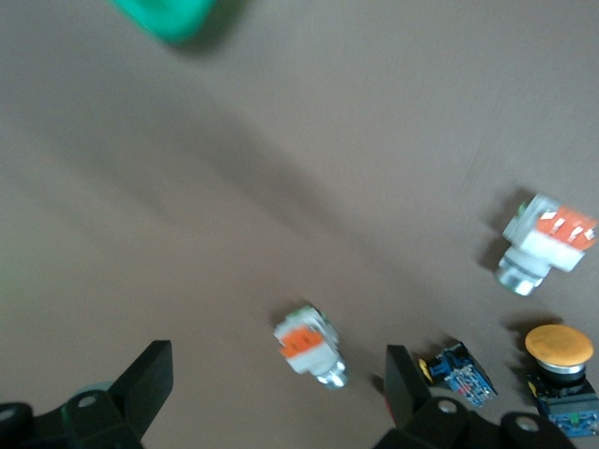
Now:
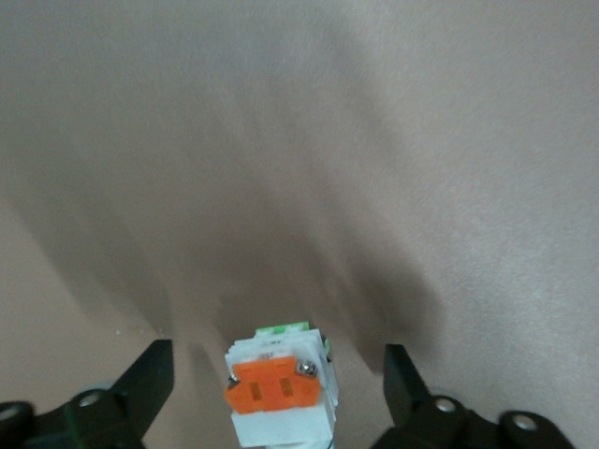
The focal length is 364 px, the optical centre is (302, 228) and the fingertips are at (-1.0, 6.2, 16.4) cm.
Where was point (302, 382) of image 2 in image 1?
[309, 336]
